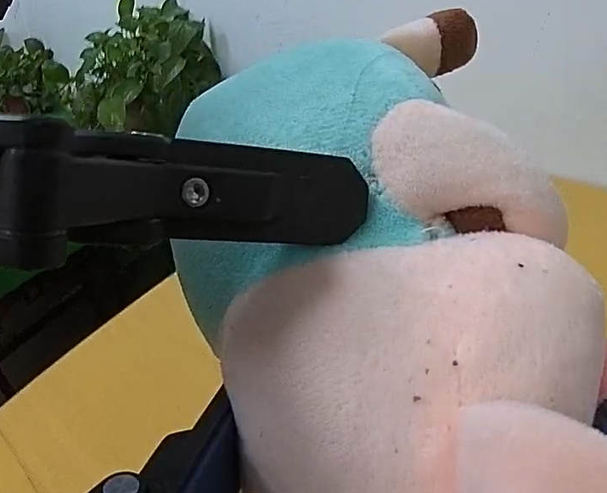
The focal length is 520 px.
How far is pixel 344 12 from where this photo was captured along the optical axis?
859 mm

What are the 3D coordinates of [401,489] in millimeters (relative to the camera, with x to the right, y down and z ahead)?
(15, 40, 78)

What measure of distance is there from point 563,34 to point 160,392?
687 mm

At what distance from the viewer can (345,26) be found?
0.873 meters

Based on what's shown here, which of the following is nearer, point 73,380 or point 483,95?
point 73,380

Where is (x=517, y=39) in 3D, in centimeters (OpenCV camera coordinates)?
(30.1, -30.6, 67.5)

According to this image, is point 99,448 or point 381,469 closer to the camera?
point 381,469

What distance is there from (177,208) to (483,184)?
61 mm

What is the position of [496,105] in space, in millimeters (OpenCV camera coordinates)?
(295, -222, 758)

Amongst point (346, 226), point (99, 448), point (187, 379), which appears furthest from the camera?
point (187, 379)

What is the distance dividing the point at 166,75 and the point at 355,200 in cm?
105.2

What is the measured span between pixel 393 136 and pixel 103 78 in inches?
46.35

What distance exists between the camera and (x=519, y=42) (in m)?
0.678

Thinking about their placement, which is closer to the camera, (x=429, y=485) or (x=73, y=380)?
(x=429, y=485)

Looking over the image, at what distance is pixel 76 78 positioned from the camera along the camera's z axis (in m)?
1.132

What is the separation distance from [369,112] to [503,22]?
69.5 cm

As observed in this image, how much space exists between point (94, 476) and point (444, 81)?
0.742m

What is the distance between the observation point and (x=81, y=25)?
5.083 feet

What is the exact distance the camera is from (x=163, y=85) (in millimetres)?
1046

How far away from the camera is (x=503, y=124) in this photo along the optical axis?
2.514ft

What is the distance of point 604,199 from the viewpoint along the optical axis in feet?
2.209

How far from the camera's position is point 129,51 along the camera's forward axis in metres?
1.098

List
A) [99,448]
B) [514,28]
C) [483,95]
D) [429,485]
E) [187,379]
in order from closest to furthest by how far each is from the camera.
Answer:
1. [429,485]
2. [99,448]
3. [187,379]
4. [514,28]
5. [483,95]
